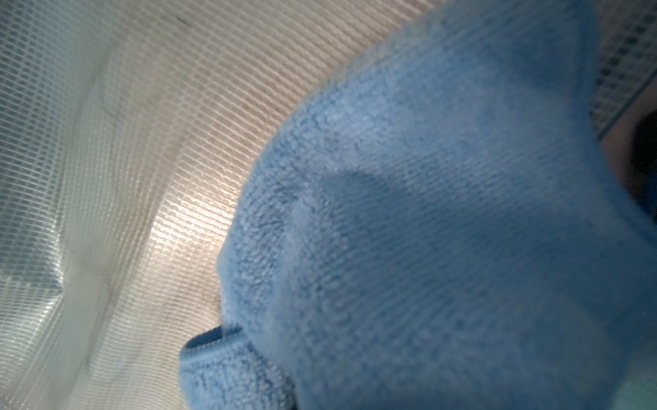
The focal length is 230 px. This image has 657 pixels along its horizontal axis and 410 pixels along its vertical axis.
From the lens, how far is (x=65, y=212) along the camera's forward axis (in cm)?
12.0

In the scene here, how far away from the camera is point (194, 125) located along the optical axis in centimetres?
10.1

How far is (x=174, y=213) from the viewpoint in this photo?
0.111 m

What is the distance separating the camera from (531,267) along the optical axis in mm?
76

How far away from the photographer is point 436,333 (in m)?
0.071

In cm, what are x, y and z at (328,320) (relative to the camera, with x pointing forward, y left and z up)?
(7.5, 0.1, -3.4)

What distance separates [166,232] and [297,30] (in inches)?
4.08

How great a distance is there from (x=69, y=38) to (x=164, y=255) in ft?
0.327

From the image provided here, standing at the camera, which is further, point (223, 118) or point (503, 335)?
point (223, 118)

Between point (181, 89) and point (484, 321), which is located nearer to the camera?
point (484, 321)

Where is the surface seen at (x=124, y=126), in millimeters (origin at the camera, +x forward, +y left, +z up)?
(107, 96, 36)

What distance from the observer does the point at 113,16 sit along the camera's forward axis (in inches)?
3.87

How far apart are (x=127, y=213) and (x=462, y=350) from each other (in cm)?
15.3

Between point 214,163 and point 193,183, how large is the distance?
14mm

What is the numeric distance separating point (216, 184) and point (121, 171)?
5.0 centimetres

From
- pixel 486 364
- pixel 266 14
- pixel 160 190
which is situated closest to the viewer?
pixel 486 364

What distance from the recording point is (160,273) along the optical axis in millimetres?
118

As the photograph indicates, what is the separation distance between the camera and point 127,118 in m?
0.106

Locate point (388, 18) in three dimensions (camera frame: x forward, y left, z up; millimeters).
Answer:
(82, -21, 64)

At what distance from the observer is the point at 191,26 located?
9.4cm

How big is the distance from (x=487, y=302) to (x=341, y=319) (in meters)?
0.047

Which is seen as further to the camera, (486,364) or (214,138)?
(214,138)

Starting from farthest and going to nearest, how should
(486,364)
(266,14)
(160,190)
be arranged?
(160,190) → (266,14) → (486,364)
